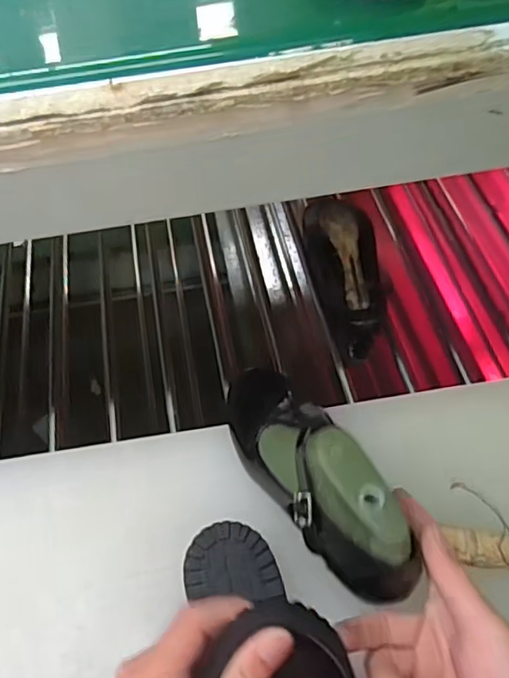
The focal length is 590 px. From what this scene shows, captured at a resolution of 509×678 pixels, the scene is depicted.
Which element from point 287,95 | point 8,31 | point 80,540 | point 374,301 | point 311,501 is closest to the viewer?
point 287,95

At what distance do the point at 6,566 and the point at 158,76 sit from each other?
406 millimetres

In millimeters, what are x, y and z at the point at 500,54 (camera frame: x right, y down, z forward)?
(136, -159, 330)

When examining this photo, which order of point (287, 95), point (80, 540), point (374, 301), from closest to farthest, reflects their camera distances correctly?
point (287, 95) → point (80, 540) → point (374, 301)

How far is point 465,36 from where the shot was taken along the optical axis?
1.126ft

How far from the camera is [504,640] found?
0.352 metres

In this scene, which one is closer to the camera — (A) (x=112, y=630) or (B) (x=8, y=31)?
(B) (x=8, y=31)

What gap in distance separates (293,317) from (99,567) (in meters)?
0.535

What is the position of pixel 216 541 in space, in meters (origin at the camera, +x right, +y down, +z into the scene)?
(-0.032, 0.160, 0.472)

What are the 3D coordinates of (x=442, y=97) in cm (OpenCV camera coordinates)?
(10.7, -13.9, 33.8)

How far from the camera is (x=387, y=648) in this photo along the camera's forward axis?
403 mm

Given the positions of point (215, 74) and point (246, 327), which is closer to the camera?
point (215, 74)

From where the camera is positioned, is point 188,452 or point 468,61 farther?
point 188,452

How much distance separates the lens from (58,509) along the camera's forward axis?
0.522 meters

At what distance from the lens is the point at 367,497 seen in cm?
40.7

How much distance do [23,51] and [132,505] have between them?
0.377 meters

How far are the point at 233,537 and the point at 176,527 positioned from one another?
64mm

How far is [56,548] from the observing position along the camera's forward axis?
49.8cm

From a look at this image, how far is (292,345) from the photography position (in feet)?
3.091

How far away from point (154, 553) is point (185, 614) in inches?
6.13

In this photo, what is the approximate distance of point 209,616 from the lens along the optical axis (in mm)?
354

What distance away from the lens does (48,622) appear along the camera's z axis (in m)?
0.463

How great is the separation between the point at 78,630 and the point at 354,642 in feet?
0.727
